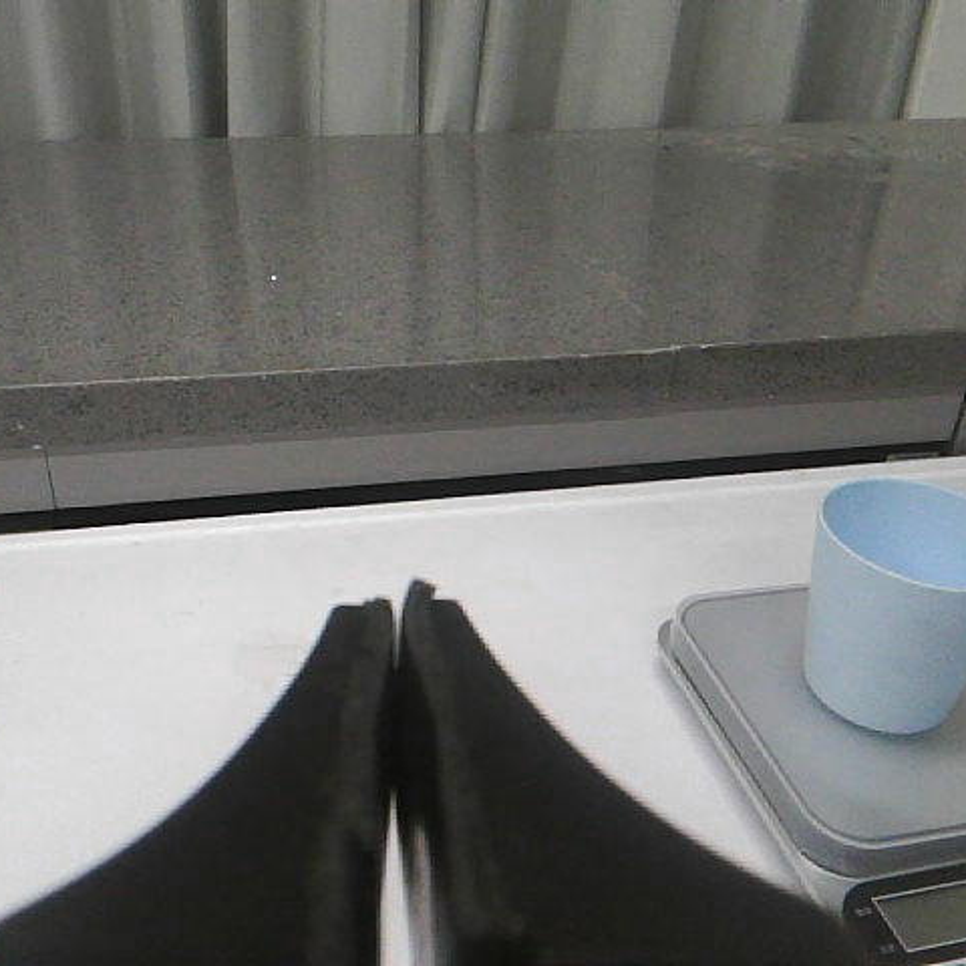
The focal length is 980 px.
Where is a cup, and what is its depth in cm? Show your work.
Location: (878, 642)
Edges: (831, 708), (952, 492)
Apparent span = √((952 - 831)² + (708 - 492)²) = 248 px
True span ≈ 9.9 cm
Distance = focal length × true span / apparent span = 980 × 9.9 / 248 = 39.1 cm
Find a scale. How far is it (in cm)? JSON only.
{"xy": [904, 830], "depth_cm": 35.8}
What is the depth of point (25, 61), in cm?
103.6
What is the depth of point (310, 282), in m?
0.688
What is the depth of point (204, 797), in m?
0.076
